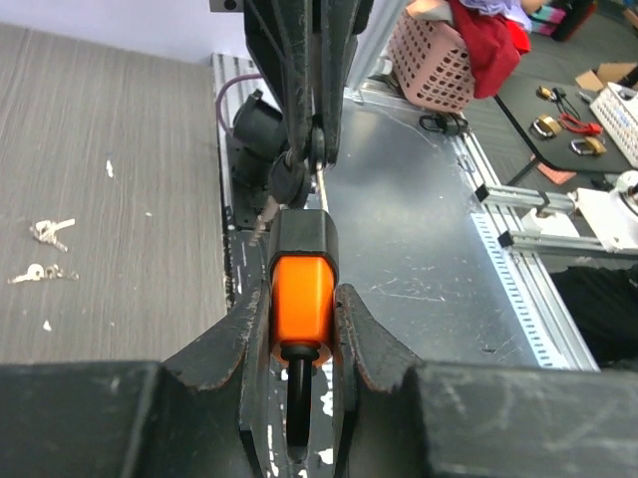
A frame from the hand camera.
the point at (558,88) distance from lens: 139.9 cm
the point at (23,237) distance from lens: 48.1 cm
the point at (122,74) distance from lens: 69.6 cm
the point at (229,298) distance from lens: 54.1 cm
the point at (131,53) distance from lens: 73.4 cm
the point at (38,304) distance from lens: 44.7 cm
